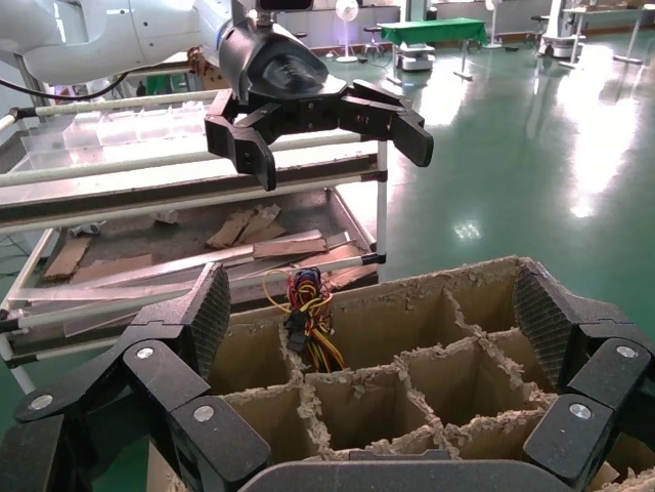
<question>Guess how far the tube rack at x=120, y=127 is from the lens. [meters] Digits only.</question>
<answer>1.452</answer>
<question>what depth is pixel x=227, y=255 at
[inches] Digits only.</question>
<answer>60.0</answer>
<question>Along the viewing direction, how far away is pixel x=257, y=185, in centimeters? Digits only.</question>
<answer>115.6</answer>
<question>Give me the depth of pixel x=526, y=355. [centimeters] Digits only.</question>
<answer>42.3</answer>
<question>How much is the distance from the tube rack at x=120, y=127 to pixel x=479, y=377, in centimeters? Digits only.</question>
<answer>141.0</answer>
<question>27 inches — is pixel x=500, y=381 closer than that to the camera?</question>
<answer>yes</answer>
